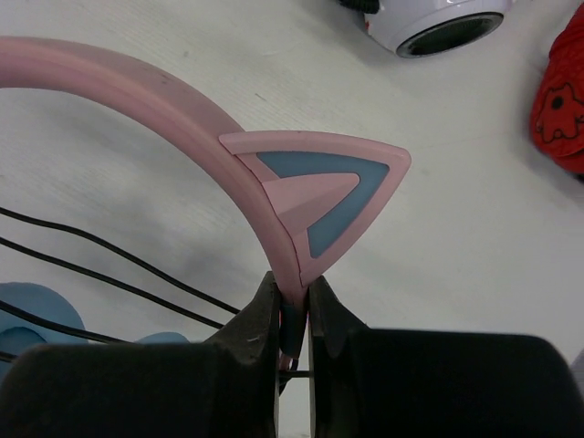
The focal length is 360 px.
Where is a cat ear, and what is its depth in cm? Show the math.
Pixel: (327, 182)
Opposite edges: (273, 205), (382, 143)
Apparent span = √((382 − 273)² + (205 − 143)²) = 125 px
Real span ≈ 3.5 cm
Distance from the camera = focal length × real span ÷ apparent span = 360 × 3.5 ÷ 125 = 10.1 cm
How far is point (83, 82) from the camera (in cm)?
8.9
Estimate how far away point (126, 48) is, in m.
0.259
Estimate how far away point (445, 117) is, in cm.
29.5
